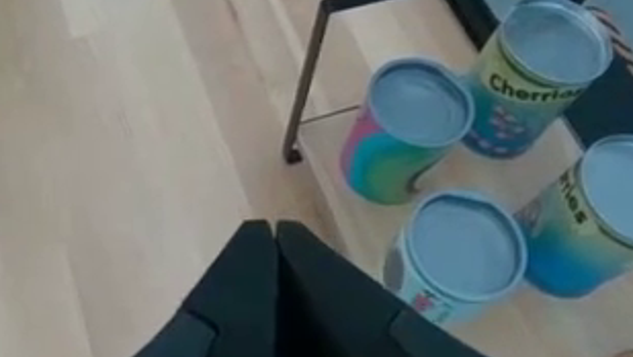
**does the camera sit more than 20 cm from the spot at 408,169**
yes

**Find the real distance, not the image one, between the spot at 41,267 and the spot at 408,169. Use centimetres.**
About 26.4 cm, straight-line.

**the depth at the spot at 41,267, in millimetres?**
It's about 457 mm away.

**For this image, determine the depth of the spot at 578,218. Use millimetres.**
The depth is 403 mm.

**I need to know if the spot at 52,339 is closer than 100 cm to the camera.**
yes

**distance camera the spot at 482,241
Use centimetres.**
The depth is 39.0 cm.

